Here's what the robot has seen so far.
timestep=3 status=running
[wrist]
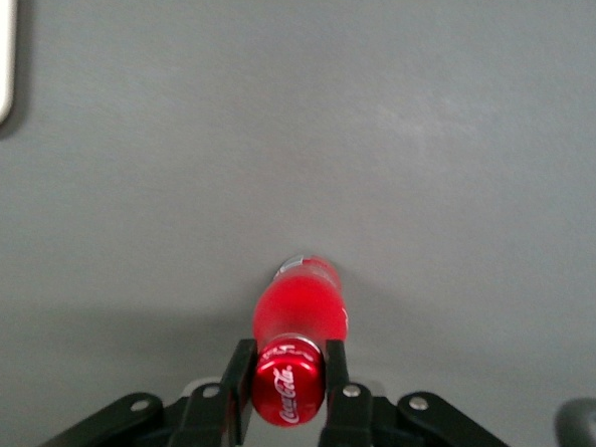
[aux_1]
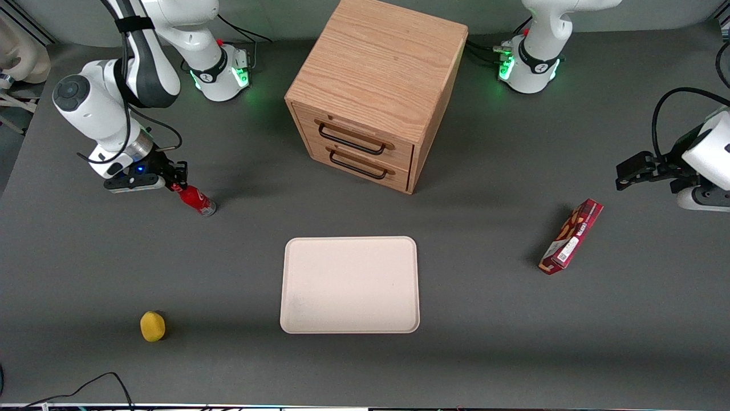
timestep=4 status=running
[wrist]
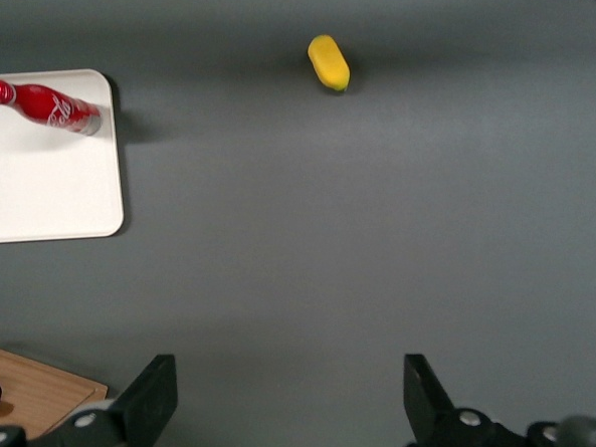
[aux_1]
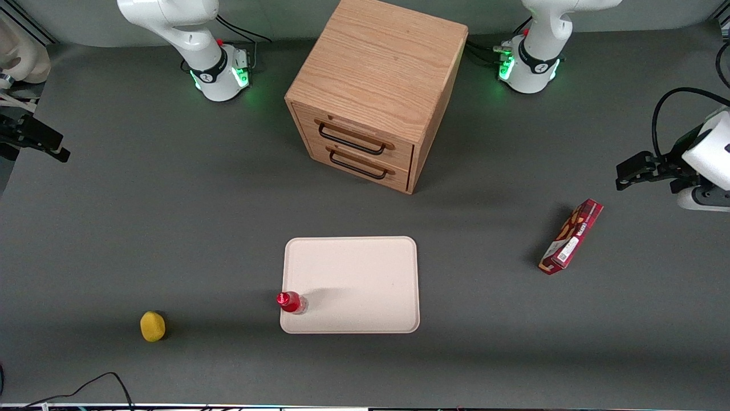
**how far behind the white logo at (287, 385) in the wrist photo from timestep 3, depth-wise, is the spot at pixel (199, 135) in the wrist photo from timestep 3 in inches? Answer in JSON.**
{"value_in": 7}

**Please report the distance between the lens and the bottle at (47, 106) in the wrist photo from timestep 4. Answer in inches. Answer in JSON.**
{"value_in": 20}

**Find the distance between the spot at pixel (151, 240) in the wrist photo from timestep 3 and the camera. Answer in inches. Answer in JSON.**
{"value_in": 13}

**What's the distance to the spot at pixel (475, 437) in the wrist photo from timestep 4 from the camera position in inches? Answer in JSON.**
{"value_in": 3}

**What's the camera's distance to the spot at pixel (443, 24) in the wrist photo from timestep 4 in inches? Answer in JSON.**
{"value_in": 24}

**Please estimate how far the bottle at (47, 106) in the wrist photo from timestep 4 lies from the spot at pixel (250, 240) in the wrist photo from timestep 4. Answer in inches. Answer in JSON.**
{"value_in": 13}

